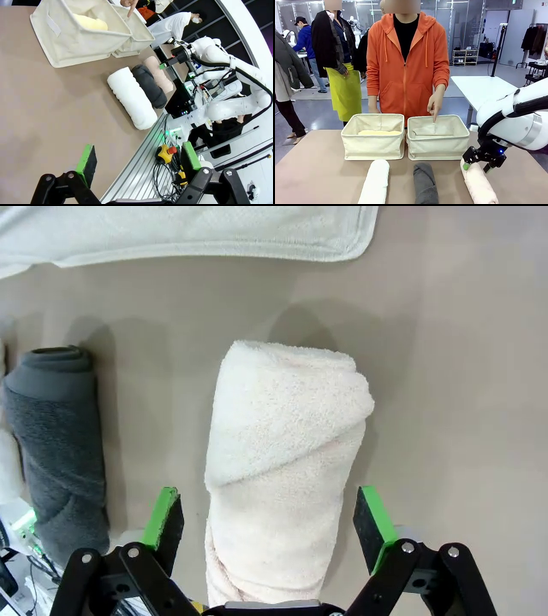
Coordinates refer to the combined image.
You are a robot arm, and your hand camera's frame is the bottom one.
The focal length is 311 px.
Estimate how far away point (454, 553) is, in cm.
8.9
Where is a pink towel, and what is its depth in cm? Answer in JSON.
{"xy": [287, 446], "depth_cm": 12.4}
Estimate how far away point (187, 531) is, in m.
0.246
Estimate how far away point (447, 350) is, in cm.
15.5
